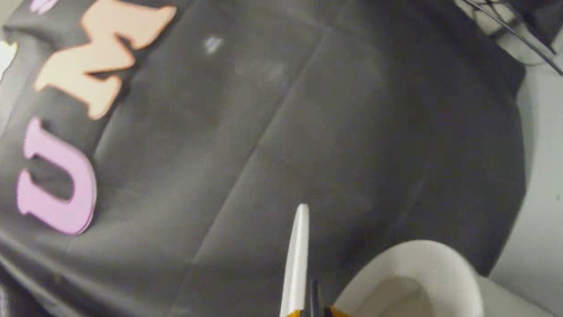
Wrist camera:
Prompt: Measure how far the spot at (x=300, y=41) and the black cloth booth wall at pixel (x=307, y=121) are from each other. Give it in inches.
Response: 8 in

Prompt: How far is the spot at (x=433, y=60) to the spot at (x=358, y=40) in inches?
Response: 8 in

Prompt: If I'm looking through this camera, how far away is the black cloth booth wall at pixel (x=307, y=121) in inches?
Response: 23 in

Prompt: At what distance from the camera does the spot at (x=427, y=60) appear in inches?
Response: 23 in

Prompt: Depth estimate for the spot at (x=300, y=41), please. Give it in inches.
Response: 23 in

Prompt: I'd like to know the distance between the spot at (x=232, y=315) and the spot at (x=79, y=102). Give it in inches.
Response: 28 in

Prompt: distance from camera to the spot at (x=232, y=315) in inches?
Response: 22 in

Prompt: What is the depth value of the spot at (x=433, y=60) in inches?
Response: 23 in

